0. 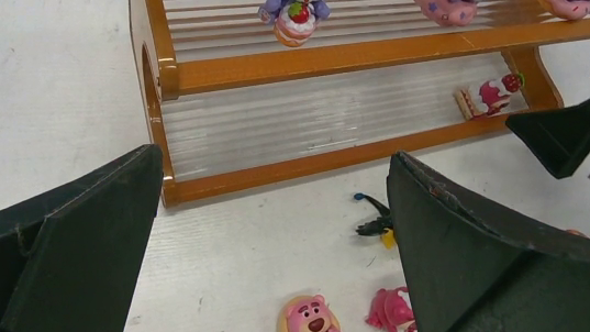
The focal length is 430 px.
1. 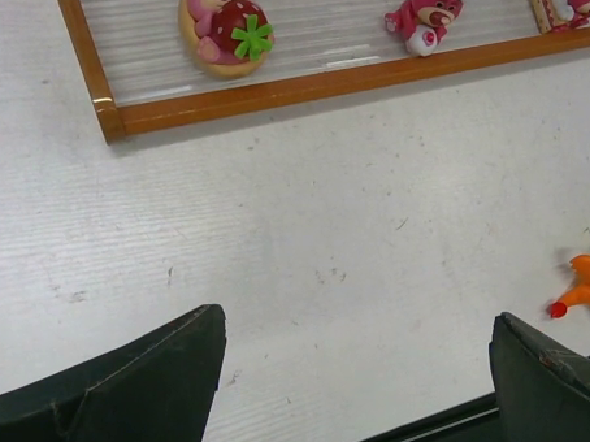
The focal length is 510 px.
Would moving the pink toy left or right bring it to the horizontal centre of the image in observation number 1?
left
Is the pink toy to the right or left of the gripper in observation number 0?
right
